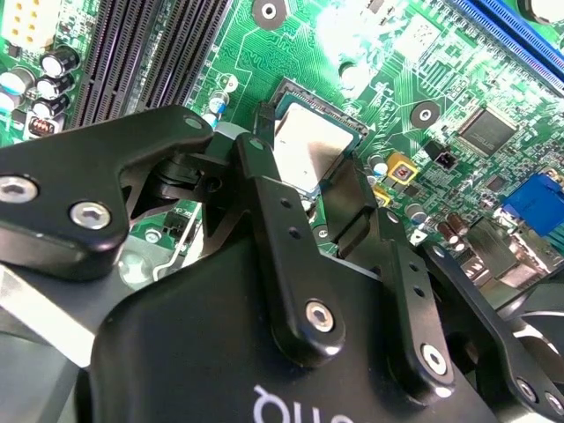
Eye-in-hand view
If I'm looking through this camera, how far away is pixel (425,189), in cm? Roughly 16.8 cm from the viewpoint.
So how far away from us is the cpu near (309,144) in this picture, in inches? It's about 5.7 in away.
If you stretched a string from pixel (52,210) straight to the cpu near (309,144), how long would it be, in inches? Around 4.0 in, point to point.
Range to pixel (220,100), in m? Close to 0.132 m.
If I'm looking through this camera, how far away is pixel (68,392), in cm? Depth: 20.9 cm.
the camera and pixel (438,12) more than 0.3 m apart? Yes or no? no
